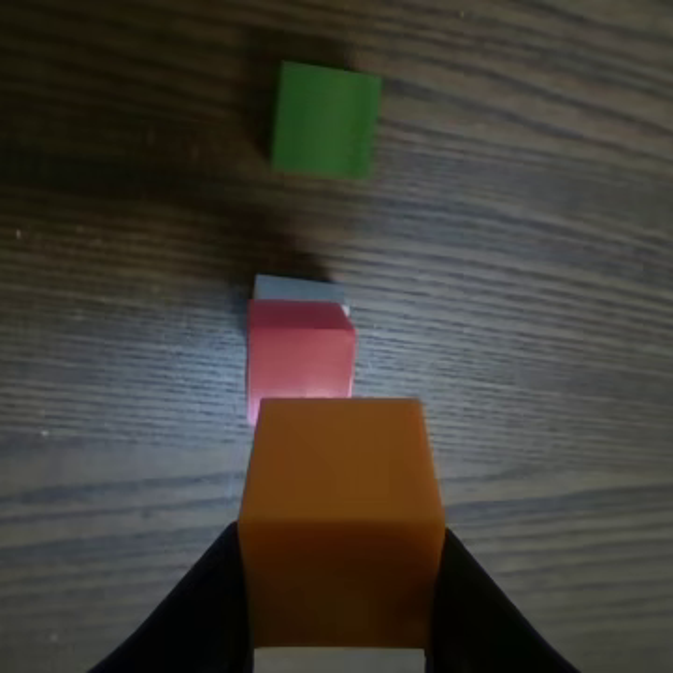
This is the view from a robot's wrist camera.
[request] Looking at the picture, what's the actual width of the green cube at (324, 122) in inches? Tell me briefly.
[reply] The green cube at (324, 122): about 1.1 inches.
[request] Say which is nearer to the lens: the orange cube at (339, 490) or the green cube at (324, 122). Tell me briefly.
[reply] The orange cube is closer to the camera.
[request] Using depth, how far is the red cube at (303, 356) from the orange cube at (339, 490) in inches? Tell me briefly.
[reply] The distance is about 2.7 inches.
